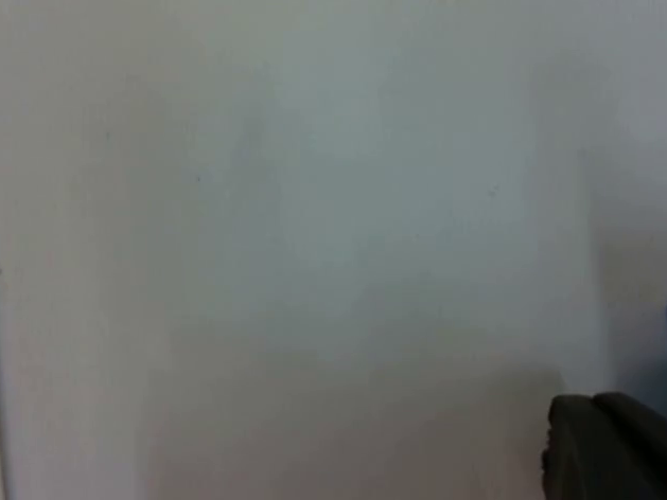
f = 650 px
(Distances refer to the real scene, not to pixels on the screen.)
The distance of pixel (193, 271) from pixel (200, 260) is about 0.3 centimeters.
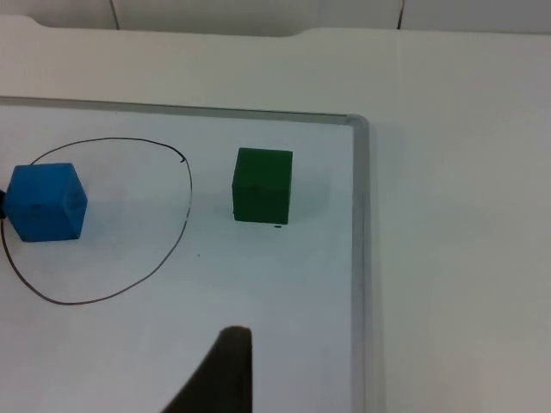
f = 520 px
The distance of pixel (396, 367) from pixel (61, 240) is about 31.0 centimeters.
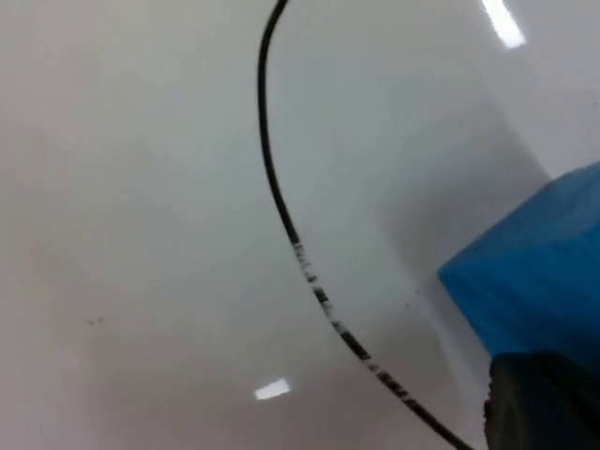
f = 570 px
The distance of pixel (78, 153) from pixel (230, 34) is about 4.9 centimeters.
